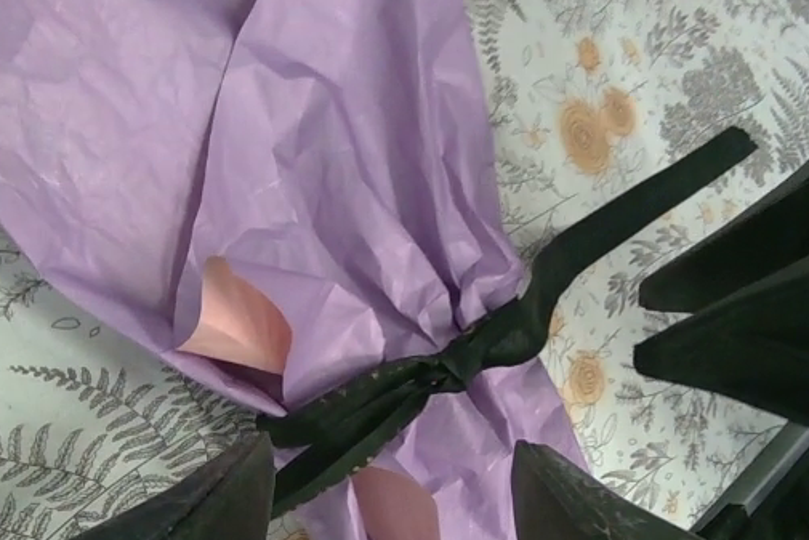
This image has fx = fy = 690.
- Would a straight-line move of 9 centimetres from the gripper's fingertips be enough to reach the black ribbon seen at <345, 425>?
- yes
- If you start at the purple paper seen at <188, 124> and move toward the black ribbon seen at <345, 425> in the picture, do you go down or up?
- down
- Against the black ribbon seen at <345, 425>, is the purple paper seen at <188, 124> positioned right or left in this shot?
- left
